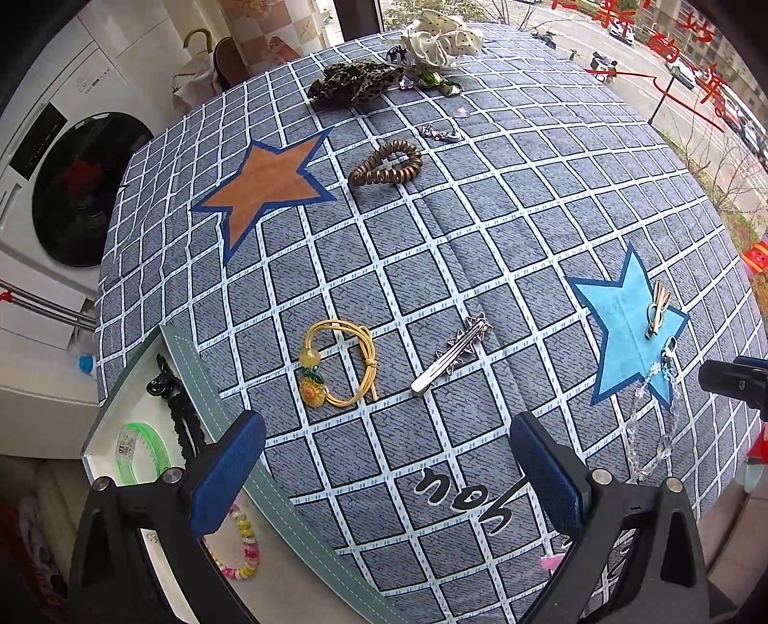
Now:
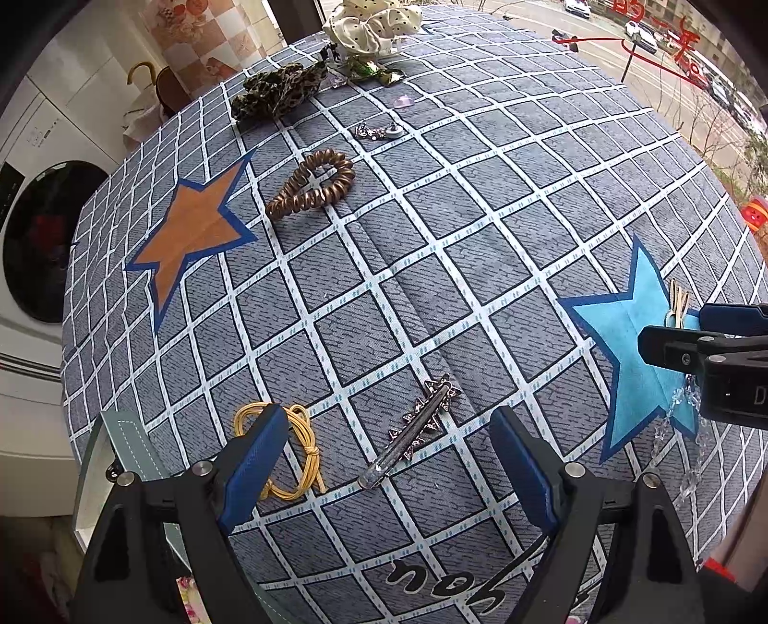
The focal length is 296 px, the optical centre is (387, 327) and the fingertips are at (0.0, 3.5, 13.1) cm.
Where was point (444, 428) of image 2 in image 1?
[476, 355]
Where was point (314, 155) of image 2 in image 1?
[391, 143]
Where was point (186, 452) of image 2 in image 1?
[242, 368]
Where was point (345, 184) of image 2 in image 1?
[415, 170]
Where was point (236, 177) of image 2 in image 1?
[314, 148]
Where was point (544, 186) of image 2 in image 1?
[563, 196]
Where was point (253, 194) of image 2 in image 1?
[332, 164]
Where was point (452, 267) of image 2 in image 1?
[491, 242]
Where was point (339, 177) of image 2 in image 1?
[410, 163]
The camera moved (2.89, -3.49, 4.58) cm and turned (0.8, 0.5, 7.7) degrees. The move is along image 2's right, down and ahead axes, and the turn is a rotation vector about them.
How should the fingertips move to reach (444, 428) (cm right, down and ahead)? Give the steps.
Match in image 1: (476, 355)
Lens distortion: small
With the camera's turn undone = (476, 355) rotated by (-0.8, -0.5, -7.7) degrees = (477, 347)
Disparity in y = 347 - 428 = -81 px
Pixels from centre = 347 - 327 = 20 px
Depth = (focal length · move down - pixels from centre · move ahead) / disparity = (296 · (-3.49) - 20 · 4.58) / (-81) = (-1033.04 - 91.6) / (-81) = -1124.64 / (-81) = 13.9 cm
Right of the camera ≈ 2.8 cm
Down from the camera ≈ 4.9 cm
From the fingertips = (right, down, depth) - fingertips = (2.8, 4.9, 13.9) - (0.0, 3.5, 13.1) = (2.8, 1.4, 0.8) cm
Between the fingers? maybe
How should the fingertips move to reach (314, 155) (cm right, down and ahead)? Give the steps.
Match in image 1: (391, 143)
Lens distortion: too large to triangulate
Depth ≈ 16.1 cm
Right of the camera ≈ -4.6 cm
Down from the camera ≈ -10.9 cm
From the fingertips = (right, down, depth) - fingertips = (-4.6, -10.9, 16.1) - (0.0, 3.5, 13.1) = (-4.6, -14.4, 3.0) cm
Between the fingers? no
